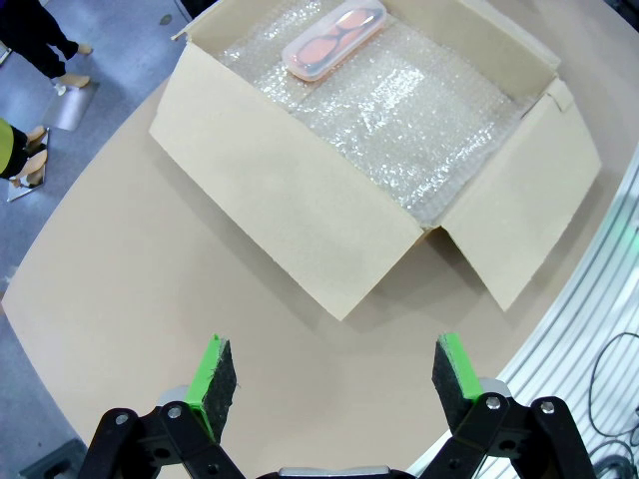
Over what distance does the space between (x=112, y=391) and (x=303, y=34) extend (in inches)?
21.30

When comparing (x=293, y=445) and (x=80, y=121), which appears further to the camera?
(x=80, y=121)

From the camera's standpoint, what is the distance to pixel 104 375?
1.332 feet

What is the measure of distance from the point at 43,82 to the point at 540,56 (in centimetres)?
256.3

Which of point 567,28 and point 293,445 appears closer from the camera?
point 293,445

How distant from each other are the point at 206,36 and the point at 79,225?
314 millimetres

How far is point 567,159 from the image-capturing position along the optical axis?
326mm

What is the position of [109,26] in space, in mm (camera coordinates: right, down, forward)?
(-1286, -1342, 1665)

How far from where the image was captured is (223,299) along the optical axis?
40.9cm

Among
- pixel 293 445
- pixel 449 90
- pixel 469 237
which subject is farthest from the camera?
pixel 449 90

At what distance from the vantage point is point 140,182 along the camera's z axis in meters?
0.443

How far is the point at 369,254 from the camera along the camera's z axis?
1.059 ft

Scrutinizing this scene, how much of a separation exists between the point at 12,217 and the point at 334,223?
7.005 ft

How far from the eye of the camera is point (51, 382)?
0.410 meters

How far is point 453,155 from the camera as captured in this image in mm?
404

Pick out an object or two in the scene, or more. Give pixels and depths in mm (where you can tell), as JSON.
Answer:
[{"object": "pale pink glasses case", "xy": [334, 38]}, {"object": "open cardboard box", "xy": [291, 221], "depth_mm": 347}]

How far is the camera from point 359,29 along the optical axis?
0.418 metres

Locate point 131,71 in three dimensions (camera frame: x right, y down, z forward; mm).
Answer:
(-984, -911, 1569)
